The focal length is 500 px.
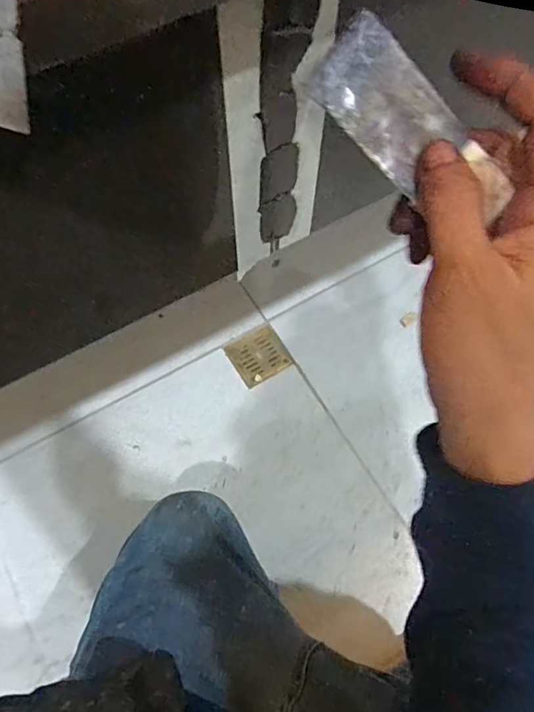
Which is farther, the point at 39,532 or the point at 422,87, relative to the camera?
the point at 39,532

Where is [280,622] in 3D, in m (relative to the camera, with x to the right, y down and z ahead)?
(0.013, 0.255, 0.473)

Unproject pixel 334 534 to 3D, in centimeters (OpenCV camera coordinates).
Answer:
(11.5, 30.5, 84.5)

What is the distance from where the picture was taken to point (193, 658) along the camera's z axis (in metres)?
0.475

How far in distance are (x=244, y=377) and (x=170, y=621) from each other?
50.8 centimetres

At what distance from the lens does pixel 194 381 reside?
96.4cm

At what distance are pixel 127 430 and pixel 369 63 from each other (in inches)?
31.88

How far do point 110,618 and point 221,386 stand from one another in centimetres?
48.1

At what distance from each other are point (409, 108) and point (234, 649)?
0.470 metres

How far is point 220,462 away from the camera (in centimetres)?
89.3

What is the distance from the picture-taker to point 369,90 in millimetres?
215

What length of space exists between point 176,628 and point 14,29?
53.3cm

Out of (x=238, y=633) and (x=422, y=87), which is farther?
(x=238, y=633)

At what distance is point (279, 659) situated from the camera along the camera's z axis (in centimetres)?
45.2

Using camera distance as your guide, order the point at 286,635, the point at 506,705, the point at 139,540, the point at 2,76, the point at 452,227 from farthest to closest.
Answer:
the point at 139,540, the point at 286,635, the point at 506,705, the point at 452,227, the point at 2,76

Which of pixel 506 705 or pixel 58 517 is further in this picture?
pixel 58 517

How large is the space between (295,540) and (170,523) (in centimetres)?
29.4

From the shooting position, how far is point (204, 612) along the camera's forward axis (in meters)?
0.510

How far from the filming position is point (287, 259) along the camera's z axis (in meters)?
1.102

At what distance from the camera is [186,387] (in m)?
0.958

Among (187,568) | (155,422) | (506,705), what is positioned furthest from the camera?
(155,422)

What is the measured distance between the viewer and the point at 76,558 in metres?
0.830

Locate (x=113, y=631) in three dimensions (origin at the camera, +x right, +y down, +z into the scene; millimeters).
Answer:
(-163, 291, 523)
